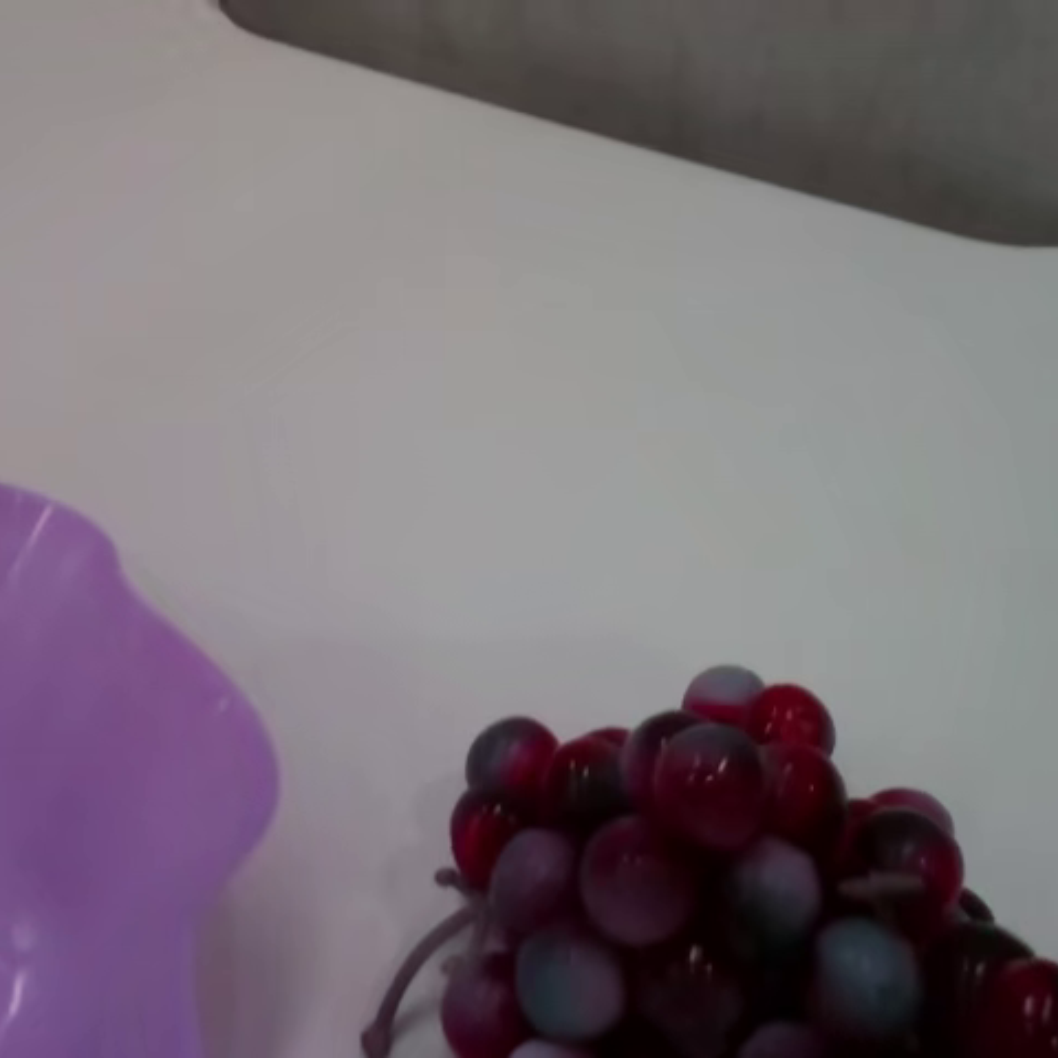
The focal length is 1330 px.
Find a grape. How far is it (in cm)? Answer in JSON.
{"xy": [638, 882], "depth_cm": 20.5}
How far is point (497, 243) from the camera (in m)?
0.469
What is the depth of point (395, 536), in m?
0.354
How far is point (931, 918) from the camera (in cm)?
20.6
